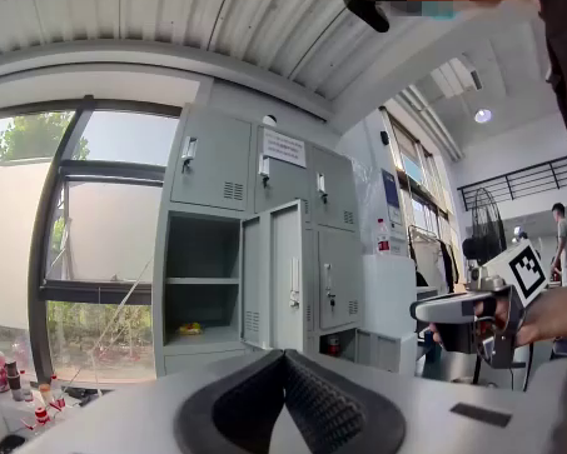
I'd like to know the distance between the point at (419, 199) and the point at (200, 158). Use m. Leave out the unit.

4.11

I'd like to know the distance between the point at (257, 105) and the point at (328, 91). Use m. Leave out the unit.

0.80

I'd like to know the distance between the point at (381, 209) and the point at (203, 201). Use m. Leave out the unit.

1.81

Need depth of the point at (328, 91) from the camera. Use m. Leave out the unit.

1.74

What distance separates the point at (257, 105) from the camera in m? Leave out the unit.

1.46

